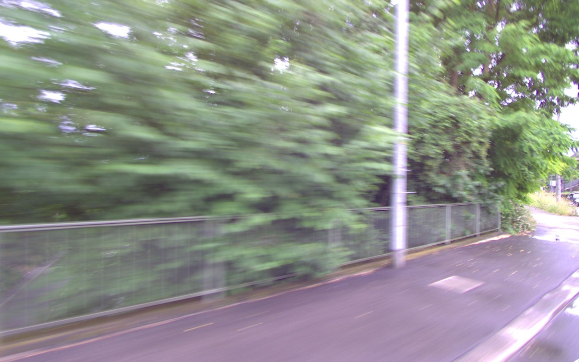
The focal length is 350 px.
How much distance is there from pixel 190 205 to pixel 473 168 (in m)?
8.73

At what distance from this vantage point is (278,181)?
4.96 m

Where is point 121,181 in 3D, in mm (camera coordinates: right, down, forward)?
(-1756, 5, 3766)

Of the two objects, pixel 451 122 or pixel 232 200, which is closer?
pixel 232 200

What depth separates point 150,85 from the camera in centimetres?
429

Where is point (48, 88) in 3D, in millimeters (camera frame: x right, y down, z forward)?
(-2287, -848, 3459)

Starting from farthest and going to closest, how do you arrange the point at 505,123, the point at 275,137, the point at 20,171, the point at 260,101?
the point at 505,123, the point at 275,137, the point at 260,101, the point at 20,171

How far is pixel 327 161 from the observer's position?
5.25m

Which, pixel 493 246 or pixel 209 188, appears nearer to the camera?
pixel 209 188

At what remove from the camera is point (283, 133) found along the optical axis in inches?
206

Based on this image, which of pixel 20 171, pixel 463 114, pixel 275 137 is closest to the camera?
pixel 20 171

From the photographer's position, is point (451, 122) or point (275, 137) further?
point (451, 122)

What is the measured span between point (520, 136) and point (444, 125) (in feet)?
9.68

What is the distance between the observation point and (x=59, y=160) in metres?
4.01

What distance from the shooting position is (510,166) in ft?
35.2

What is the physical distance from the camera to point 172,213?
13.5 feet

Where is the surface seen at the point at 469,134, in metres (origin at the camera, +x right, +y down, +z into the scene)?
(4.47, -1.11, 8.67)

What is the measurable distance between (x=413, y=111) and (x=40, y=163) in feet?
24.0

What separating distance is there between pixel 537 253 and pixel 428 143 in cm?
334

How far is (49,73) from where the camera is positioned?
3.37m

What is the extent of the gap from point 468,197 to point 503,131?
210 cm

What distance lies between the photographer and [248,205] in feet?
14.6

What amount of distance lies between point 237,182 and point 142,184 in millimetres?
1015
